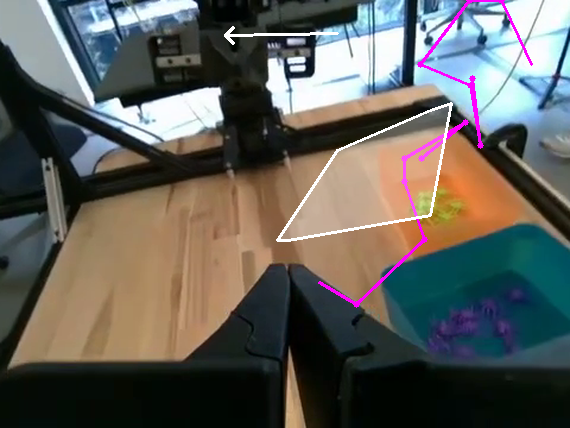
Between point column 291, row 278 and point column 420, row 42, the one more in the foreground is point column 291, row 278.
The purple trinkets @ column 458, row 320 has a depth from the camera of 42.9 centimetres.
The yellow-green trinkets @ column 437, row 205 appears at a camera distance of 57.5 centimetres.
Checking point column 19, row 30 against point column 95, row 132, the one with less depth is point column 95, row 132.
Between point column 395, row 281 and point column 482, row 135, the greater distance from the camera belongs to point column 482, row 135.
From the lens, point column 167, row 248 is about 59.8 centimetres away.
